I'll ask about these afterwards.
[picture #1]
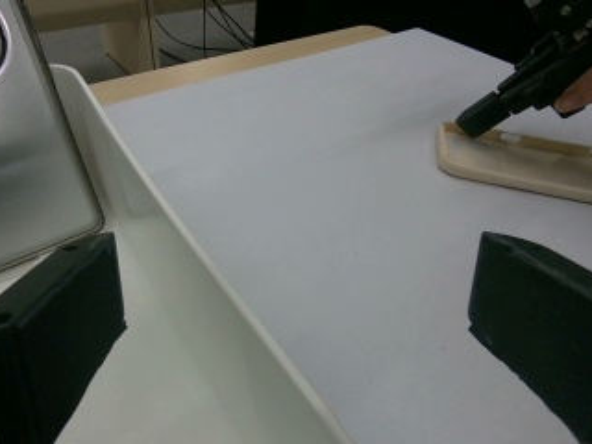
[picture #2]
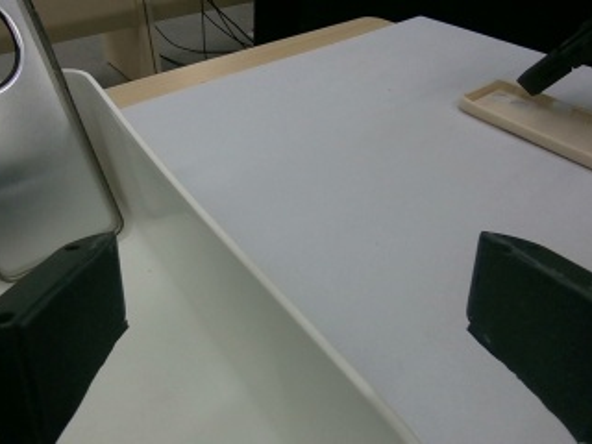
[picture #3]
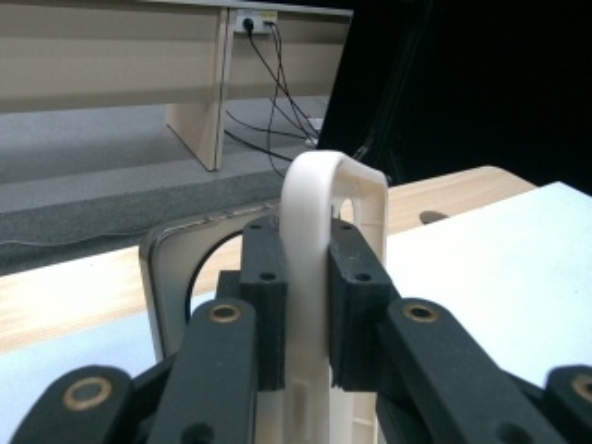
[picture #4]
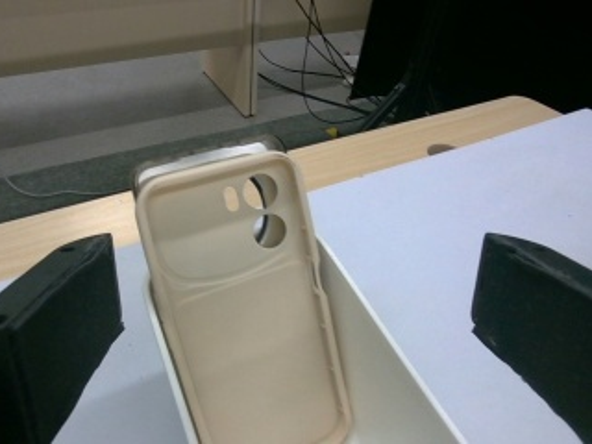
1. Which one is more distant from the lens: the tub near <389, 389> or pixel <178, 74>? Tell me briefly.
Farther: pixel <178, 74>
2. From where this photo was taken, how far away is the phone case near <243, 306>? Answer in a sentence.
The camera is 20.2 cm from the phone case near <243, 306>.
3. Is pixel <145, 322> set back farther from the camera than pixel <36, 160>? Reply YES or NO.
NO
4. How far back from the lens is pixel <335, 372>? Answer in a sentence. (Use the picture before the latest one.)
It's roughly 8.4 cm from the lens.
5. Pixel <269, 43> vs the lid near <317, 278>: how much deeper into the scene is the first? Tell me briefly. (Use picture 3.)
Roughly 144.3 cm farther from the camera.
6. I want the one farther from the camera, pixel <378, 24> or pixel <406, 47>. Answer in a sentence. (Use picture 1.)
Pixel <378, 24> is the more distant one.
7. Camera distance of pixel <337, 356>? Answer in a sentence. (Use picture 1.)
The camera is 22.0 cm from pixel <337, 356>.
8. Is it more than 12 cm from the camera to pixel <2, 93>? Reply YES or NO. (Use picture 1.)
YES
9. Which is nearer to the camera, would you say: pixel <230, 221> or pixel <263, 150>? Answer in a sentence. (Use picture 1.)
That's pixel <230, 221>.
